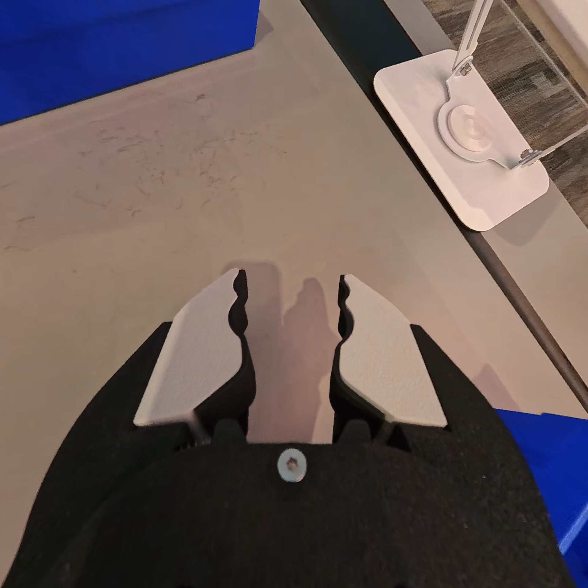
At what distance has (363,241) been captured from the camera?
0.24 meters

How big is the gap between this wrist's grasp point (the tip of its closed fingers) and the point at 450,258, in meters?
0.21

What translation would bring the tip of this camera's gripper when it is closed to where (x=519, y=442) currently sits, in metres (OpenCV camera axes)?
(0.160, 0.115, 0.031)

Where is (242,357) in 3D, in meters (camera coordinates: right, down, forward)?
(-0.016, 0.020, 0.076)

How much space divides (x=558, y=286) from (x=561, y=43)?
0.24 m

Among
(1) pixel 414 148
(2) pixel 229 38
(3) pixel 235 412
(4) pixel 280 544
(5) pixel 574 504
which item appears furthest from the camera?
(1) pixel 414 148

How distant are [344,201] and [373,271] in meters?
0.08

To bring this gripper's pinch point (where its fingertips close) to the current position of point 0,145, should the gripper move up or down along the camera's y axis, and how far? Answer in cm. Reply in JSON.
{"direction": "up", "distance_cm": 10.7}

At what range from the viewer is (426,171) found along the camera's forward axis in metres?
0.28

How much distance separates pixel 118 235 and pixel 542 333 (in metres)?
0.43

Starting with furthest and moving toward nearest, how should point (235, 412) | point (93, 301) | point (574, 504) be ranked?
point (93, 301) → point (574, 504) → point (235, 412)

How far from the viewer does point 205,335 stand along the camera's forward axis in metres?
0.08

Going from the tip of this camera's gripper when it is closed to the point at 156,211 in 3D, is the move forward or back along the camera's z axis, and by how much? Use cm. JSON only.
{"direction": "forward", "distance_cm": 6.6}

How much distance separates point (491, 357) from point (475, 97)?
12.68 inches

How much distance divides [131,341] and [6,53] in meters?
0.21

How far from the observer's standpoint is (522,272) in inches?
11.03

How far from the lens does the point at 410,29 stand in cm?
32.4

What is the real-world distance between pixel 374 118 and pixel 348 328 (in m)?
0.29

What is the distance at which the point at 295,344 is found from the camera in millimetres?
211

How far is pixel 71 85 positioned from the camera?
199 millimetres

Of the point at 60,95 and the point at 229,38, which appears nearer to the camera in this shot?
the point at 60,95

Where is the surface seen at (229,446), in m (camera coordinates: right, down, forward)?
(-0.013, 0.032, 0.051)

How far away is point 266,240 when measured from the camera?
0.735ft

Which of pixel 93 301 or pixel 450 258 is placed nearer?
pixel 93 301

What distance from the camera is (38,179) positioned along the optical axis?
194 millimetres

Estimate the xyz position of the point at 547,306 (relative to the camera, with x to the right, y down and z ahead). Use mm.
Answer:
(286, 14, 278)
